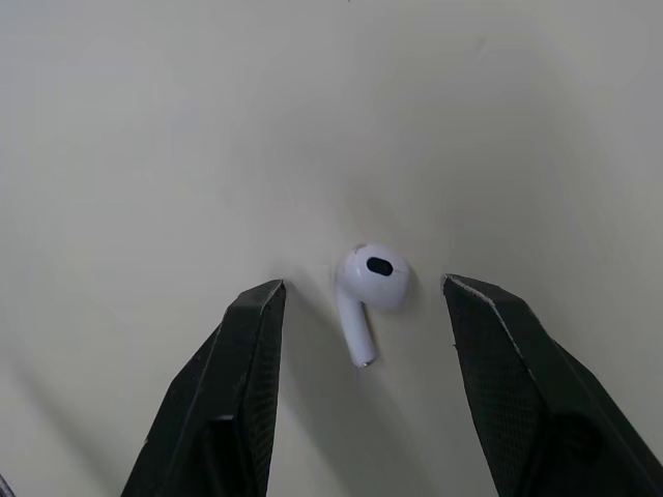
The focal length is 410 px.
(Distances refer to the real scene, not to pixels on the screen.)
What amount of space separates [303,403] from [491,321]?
0.05 m

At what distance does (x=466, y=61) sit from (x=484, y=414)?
0.269 feet

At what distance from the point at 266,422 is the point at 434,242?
57mm

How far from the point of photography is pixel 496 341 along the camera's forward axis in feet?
0.24

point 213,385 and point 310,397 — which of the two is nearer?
point 213,385

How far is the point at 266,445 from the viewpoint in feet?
0.26

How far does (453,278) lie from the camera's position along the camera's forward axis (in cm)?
9.5

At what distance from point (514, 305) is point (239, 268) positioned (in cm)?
6.5

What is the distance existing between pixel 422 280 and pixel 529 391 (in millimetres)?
42

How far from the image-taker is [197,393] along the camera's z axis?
0.209 feet

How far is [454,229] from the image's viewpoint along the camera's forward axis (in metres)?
0.10

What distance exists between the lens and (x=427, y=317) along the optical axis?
0.10 meters

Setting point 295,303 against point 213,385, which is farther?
point 295,303

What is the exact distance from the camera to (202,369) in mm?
68

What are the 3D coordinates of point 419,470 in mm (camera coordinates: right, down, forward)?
(22, 57, 103)

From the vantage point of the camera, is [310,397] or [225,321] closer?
[225,321]

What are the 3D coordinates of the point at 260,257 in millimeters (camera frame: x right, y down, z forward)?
(-19, 2, 103)

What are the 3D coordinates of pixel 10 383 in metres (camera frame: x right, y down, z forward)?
(-0.088, 0.036, 0.107)

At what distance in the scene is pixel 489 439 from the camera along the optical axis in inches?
3.02

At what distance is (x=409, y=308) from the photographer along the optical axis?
101 millimetres
